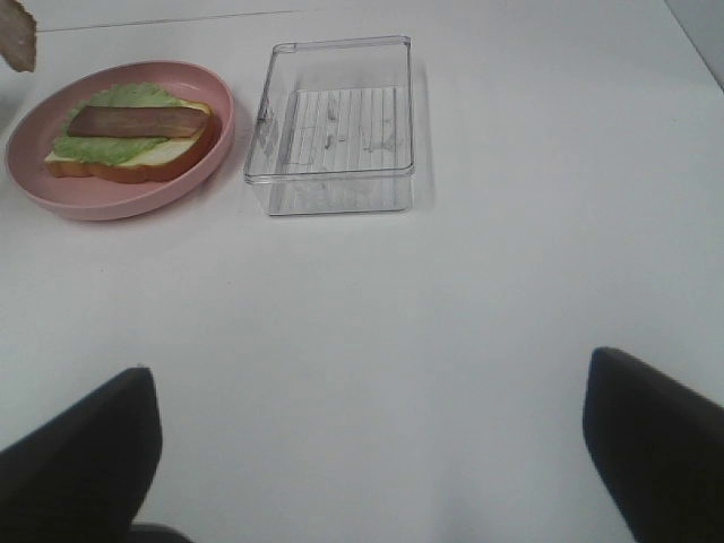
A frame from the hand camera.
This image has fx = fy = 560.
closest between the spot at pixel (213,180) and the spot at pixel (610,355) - the spot at pixel (610,355)
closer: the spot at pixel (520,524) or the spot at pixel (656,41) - the spot at pixel (520,524)
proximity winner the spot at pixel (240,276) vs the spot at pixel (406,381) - the spot at pixel (406,381)
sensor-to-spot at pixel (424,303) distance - 39.8 cm
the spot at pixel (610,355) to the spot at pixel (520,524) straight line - 23.0 cm
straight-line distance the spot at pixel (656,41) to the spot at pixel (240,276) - 46.7 cm
